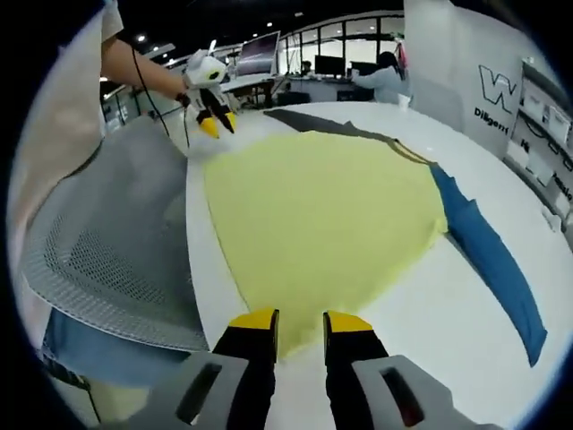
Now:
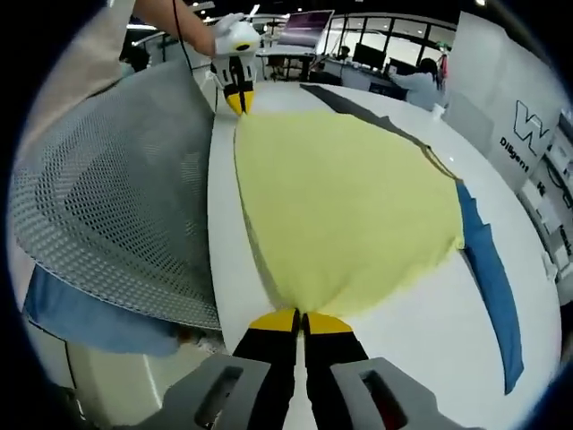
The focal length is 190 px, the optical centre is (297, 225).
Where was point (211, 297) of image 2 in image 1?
[198, 323]
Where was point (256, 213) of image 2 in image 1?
[229, 242]
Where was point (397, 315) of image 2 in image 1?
[383, 313]
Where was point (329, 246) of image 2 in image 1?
[300, 260]
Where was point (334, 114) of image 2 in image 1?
[297, 133]
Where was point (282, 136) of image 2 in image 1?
[248, 166]
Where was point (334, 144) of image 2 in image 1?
[298, 162]
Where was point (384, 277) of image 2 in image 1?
[361, 278]
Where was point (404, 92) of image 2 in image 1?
[371, 92]
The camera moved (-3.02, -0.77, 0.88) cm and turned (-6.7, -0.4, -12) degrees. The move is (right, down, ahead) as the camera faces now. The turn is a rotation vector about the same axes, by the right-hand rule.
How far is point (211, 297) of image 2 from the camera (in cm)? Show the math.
Same point in image 1: (198, 323)
Lens distortion: too large to triangulate
Estimated depth: about 13.8 cm
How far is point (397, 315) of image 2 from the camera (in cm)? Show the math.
Same point in image 1: (383, 313)
Lens distortion: too large to triangulate
Estimated depth: about 13.6 cm
